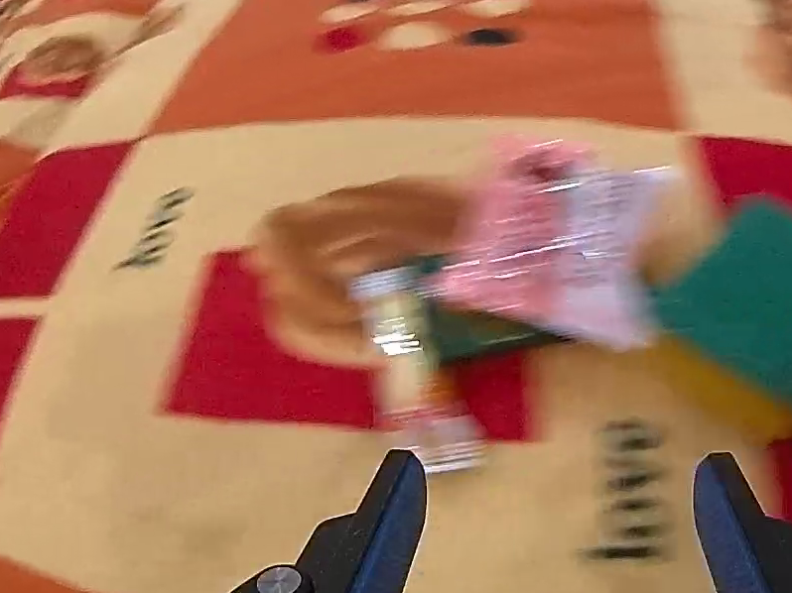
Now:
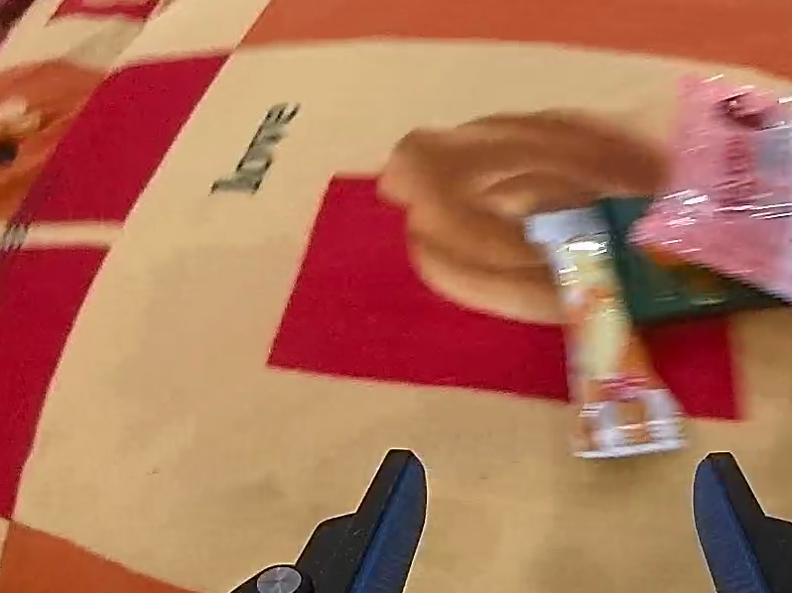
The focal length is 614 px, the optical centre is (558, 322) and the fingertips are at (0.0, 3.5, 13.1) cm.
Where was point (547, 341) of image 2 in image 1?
[364, 382]
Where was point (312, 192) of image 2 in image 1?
[195, 267]
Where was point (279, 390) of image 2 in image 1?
[167, 433]
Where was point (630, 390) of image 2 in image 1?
[434, 419]
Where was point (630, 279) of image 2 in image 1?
[438, 325]
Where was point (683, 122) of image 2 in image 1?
[486, 182]
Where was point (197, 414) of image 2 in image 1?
[107, 457]
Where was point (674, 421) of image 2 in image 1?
[470, 445]
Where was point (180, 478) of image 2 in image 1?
[96, 512]
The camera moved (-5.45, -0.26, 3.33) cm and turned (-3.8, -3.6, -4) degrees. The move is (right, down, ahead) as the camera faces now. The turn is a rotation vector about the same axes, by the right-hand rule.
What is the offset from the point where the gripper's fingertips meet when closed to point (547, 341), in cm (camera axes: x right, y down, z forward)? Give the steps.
Same point in image 1: (364, 382)
Lens distortion: small
Without the rotation = (364, 382) rotated by (3.8, 3.6, 4) degrees = (404, 328)
Disparity in x = 404 - 547 = -143 px
Pixels from centre = 404 - 558 = -154 px
Depth = (focal length * move right - pixels from centre * move ahead) / disparity = (614 * (-5.45) - (-154) * 3.33) / (-143) = (-3346.3 - (-512.82)) / (-143) = -2833.48 / (-143) = 19.8 cm
Right of the camera = (x - centre x) * depth / focal length = (547 - 558) * 19.8 / 614 = -0.4 cm
Down from the camera = (y - centre y) * depth / focal length = (341 - 322) * 19.8 / 614 = 0.6 cm
From the fingertips = (right, down, depth) - fingertips = (-0.4, 0.6, 19.8) - (0.0, 3.5, 13.1) = (-0.4, -2.9, 6.7) cm
Would the fingertips close on that exact spot? no
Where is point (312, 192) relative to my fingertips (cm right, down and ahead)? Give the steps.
Same point in image 1: (195, 267)
Lens distortion: too large to triangulate
Depth: about 23.0 cm
Right of the camera: about -10.0 cm
Down from the camera: about -5.2 cm
From the fingertips = (right, down, depth) - fingertips = (-10.0, -5.2, 23.0) - (0.0, 3.5, 13.1) = (-10.0, -8.7, 9.9) cm
Would the fingertips close on that exact spot? no
